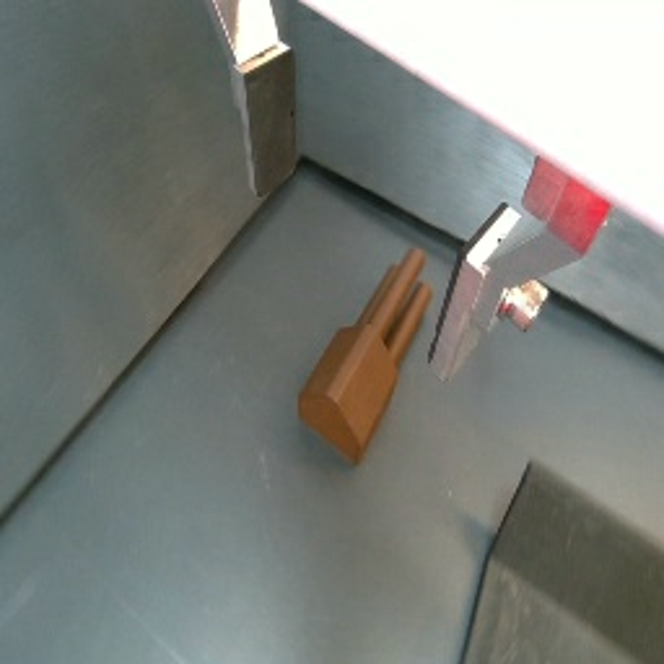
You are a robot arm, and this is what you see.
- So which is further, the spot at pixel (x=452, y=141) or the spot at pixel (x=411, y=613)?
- The spot at pixel (x=452, y=141).
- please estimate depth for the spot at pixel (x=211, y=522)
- Approx. 202 millimeters.
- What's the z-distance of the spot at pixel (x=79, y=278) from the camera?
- Approx. 216 millimeters.
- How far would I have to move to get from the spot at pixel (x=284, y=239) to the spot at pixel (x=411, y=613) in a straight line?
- Approx. 196 millimeters.
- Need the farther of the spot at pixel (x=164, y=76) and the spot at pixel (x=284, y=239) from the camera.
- The spot at pixel (x=284, y=239).
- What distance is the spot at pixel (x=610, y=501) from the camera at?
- Approx. 217 millimeters.
